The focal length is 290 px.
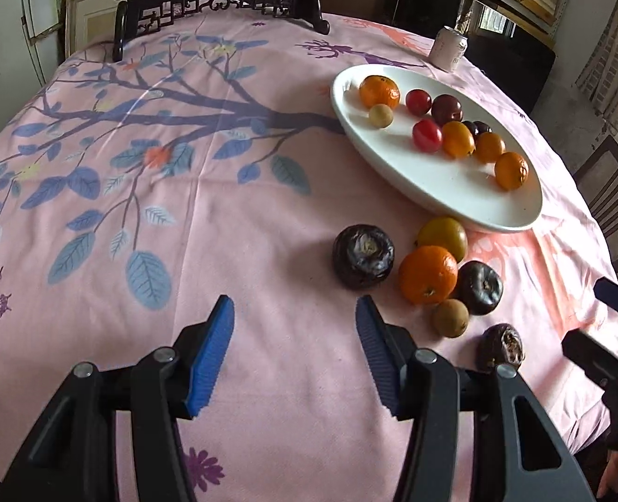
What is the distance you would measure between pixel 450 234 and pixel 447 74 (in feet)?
1.506

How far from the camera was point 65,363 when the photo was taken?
11.1cm

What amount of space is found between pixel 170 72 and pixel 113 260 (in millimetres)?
263

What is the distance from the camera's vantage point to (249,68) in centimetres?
29.3

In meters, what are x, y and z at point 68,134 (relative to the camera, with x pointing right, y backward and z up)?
(-0.249, -0.200, 0.116)

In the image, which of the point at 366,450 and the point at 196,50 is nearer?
the point at 366,450

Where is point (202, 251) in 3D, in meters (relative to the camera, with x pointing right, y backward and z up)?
(-0.066, -0.169, -0.001)

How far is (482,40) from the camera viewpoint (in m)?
1.568

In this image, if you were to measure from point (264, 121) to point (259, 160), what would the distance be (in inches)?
2.14

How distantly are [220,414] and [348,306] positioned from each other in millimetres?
96

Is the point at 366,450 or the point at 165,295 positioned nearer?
the point at 366,450

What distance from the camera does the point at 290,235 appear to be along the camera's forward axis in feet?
0.616

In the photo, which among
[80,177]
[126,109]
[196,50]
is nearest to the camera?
[80,177]

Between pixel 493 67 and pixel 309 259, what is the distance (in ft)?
7.058

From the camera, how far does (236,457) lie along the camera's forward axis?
0.114 meters

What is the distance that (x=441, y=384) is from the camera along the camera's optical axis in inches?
2.60

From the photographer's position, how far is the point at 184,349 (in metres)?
0.082

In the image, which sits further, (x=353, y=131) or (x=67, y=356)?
(x=353, y=131)

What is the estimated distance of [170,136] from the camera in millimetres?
216

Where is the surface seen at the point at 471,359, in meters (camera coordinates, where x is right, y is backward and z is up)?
(0.112, -0.165, -0.077)

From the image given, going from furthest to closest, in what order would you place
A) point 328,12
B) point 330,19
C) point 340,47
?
point 328,12, point 330,19, point 340,47

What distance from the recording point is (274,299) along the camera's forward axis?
0.164 metres

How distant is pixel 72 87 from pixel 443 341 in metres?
0.504
